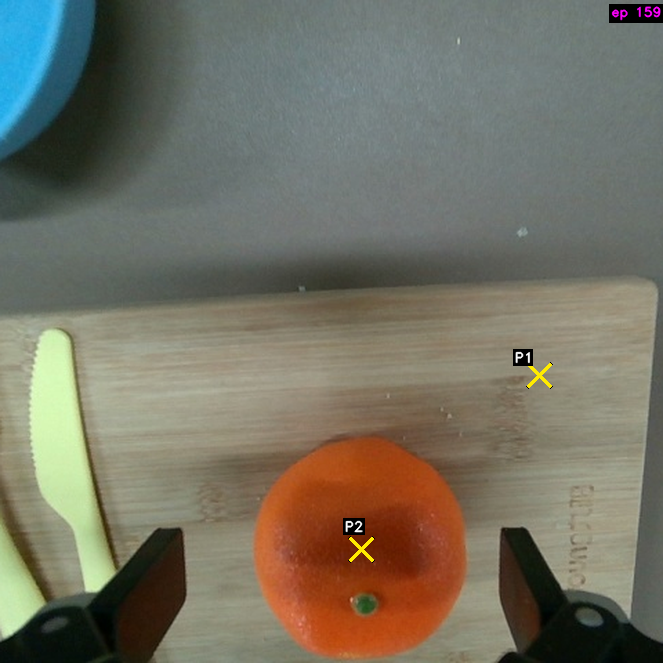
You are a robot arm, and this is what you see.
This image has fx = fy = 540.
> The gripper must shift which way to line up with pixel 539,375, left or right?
right
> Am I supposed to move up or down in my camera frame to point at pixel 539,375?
up
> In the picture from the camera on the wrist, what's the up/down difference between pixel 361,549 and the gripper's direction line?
down: 0.4 centimetres
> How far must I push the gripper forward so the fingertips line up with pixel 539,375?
4.8 centimetres
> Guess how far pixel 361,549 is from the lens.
16.7 centimetres
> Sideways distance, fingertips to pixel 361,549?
right: 0.5 centimetres
